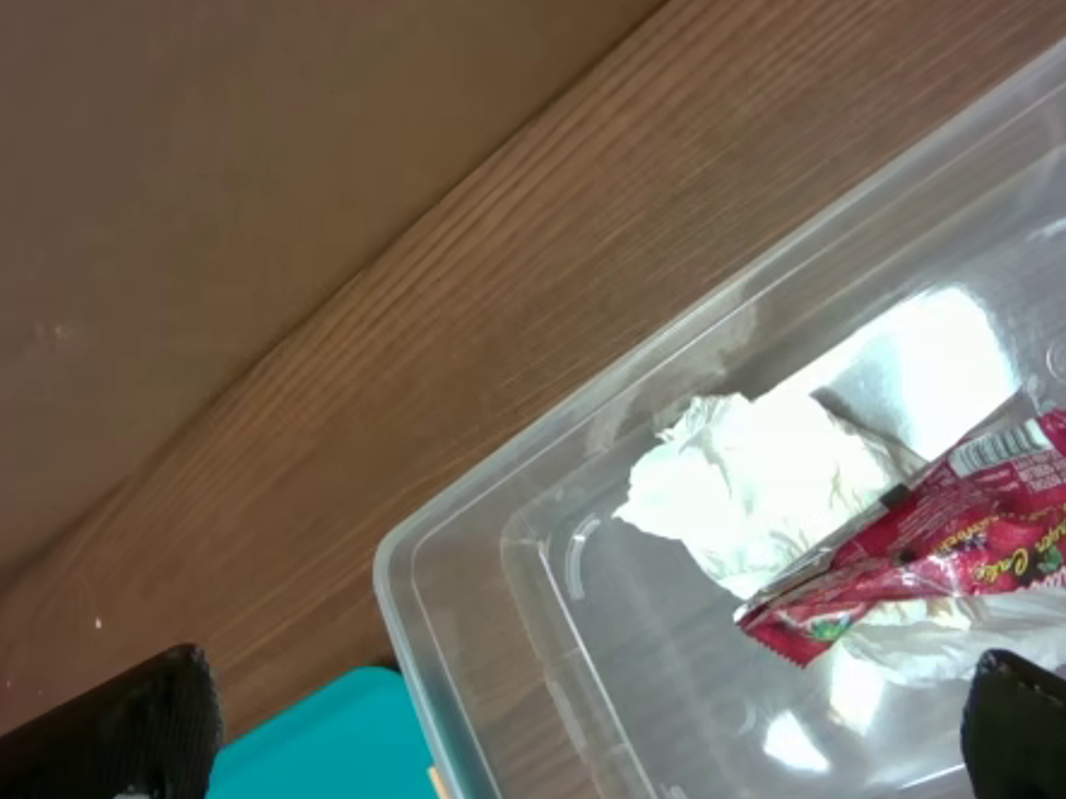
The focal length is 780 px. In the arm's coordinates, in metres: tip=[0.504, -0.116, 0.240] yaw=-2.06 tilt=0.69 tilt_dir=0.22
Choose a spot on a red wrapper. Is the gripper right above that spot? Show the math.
Red wrapper: at (1019, 518)
Spot straight below the gripper: (854, 546)
Gap right in the picture ~ 0.049 m
Gap up in the picture ~ 0.010 m
Picture right, in the arm's axes = (cos(yaw), sin(yaw)) = (cos(-2.06), sin(-2.06)) = (-0.470, -0.883)
Picture up, in the arm's axes = (-sin(yaw), cos(yaw)) = (0.883, -0.470)
Move = gap right * picture right + gap up * picture up = 0.049 * (-0.470, -0.883) + 0.010 * (0.883, -0.470) = (-0.014, -0.048) m
New position = tip + move = (0.504, -0.116) + (-0.014, -0.048) = (0.490, -0.164) m
Distance to move = sqrt((-0.014)**2 + (-0.048)**2) = 0.050 m
Lined up (within 0.02 m)? 0.050 >= 0.02, so no
